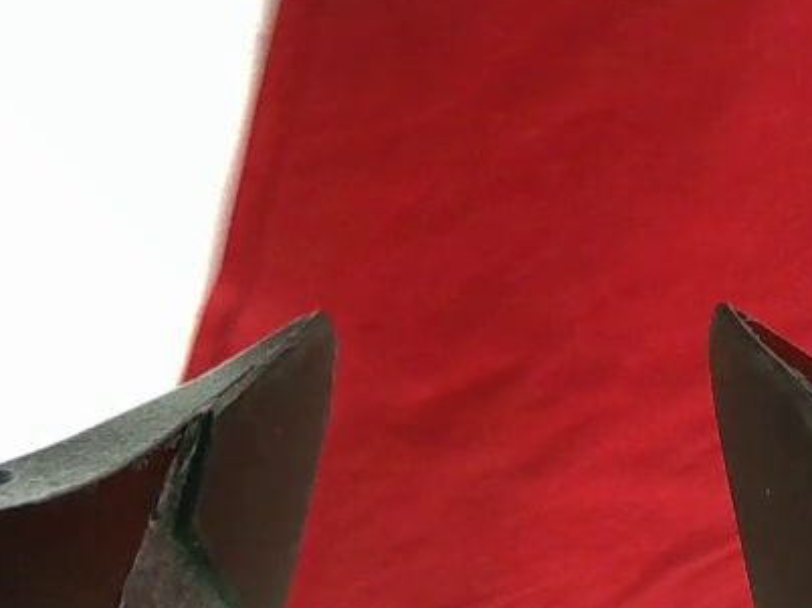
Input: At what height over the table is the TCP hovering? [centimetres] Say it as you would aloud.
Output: Ten centimetres.
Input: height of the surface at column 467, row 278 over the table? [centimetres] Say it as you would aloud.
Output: Zero centimetres.
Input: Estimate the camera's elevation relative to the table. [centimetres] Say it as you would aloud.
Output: Twenty-three centimetres.
